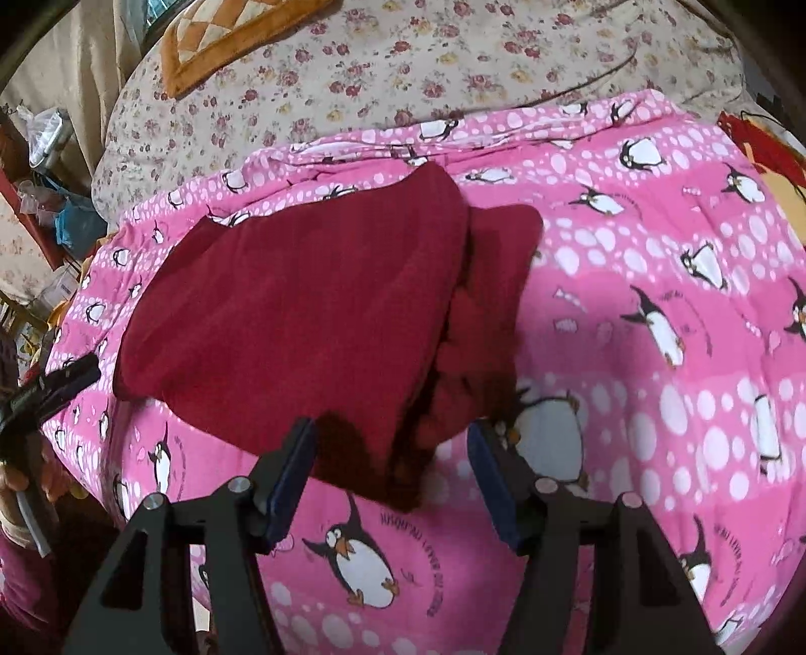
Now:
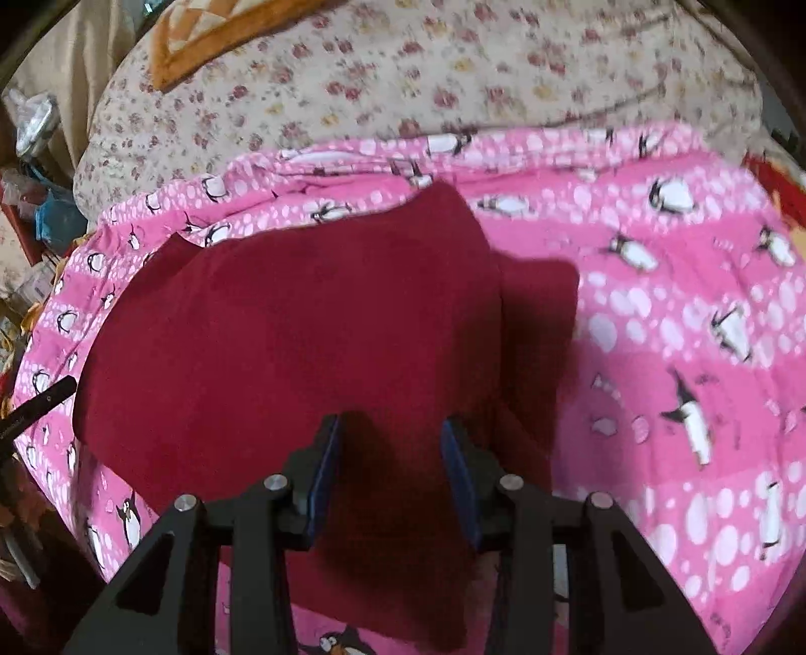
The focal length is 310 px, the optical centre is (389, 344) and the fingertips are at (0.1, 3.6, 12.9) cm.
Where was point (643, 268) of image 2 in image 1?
[610, 213]
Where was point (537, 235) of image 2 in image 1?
[514, 195]
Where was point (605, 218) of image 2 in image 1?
[578, 178]
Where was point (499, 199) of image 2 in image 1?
[485, 172]
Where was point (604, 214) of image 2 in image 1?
[578, 175]
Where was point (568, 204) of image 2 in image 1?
[546, 170]
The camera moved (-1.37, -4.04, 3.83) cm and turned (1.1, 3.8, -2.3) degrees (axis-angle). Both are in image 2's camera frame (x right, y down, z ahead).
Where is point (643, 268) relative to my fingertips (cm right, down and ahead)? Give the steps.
In image 1: (610, 213)
Lens distortion: too large to triangulate
Depth ≈ 16.3 cm
Right of the camera ≈ 18.5 cm
Down from the camera ≈ -5.5 cm
From the fingertips = (right, down, depth) - fingertips = (18.5, -5.5, 16.3) - (0.1, 3.6, 12.9) = (18.4, -9.1, 3.4) cm
Between the fingers? no
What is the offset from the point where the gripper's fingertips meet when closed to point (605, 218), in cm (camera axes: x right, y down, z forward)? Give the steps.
In image 1: (578, 178)
Lens distortion: noticeable, but triangulation still works here
Corrected for the turn = (578, 178) rotated by (-1.1, -3.8, 2.3) degrees = (555, 198)
Parallax in x = 555 - 605 = -50 px
Pixels from centre = 555 - 389 = 166 px
Depth = (focal length × move right - pixels from centre × move ahead) / parallax = (310 × (-1.37) - 166 × 3.83) / (-50) = (-424.7 - 635.78) / (-50) = -1060.48 / (-50) = 21.2 cm
Right of the camera ≈ 19.5 cm
Down from the camera ≈ -11.4 cm
From the fingertips = (right, down, depth) - fingertips = (19.5, -11.4, 21.2) - (0.1, 3.6, 12.9) = (19.4, -15.0, 8.3) cm
Between the fingers? no
